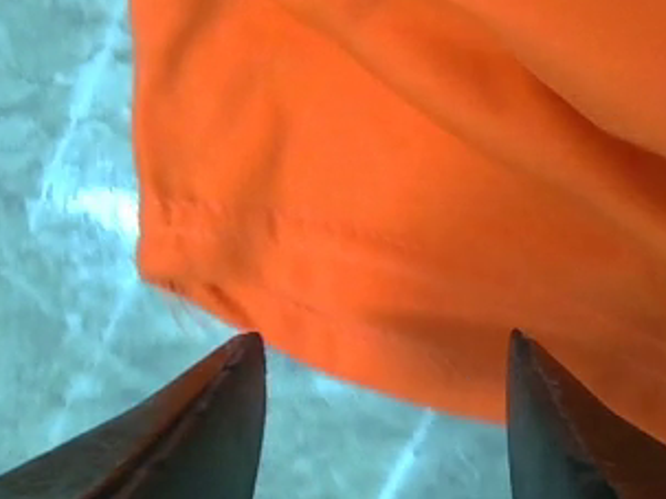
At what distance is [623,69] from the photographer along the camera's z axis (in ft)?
0.474

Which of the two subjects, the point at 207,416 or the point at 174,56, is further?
the point at 174,56

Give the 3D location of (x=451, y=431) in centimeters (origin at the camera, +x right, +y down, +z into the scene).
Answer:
(2.7, 4.2, 19.7)

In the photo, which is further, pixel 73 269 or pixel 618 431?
pixel 73 269

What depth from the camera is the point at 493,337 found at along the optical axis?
0.185 m

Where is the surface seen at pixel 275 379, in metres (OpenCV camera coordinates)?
(-0.013, 0.031, 0.208)

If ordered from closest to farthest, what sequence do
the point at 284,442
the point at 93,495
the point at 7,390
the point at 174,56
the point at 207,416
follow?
the point at 93,495 → the point at 207,416 → the point at 174,56 → the point at 284,442 → the point at 7,390

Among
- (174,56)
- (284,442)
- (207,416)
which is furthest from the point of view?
(284,442)

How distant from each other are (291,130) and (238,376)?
2.83 inches

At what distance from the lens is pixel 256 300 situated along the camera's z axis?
19.9 centimetres

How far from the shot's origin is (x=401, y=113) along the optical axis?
0.592 ft

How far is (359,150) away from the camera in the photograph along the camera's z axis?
0.604 feet

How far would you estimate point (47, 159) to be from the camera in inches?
8.35

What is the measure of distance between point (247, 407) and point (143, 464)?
45 millimetres

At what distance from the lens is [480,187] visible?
0.178 m

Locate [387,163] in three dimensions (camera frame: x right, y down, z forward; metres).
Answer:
(0.012, -0.018, 0.183)

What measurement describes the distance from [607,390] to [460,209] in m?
0.050

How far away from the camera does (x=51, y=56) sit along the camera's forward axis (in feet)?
0.672

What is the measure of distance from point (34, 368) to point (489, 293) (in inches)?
4.76

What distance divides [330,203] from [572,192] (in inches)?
2.07

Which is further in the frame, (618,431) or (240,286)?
(240,286)

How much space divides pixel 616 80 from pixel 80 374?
15.1 centimetres

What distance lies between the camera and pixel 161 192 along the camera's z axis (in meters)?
0.199
